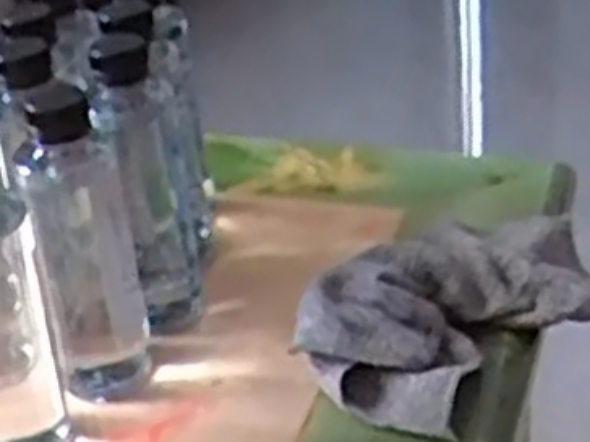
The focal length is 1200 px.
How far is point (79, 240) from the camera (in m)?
0.619
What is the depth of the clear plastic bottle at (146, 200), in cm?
69.0
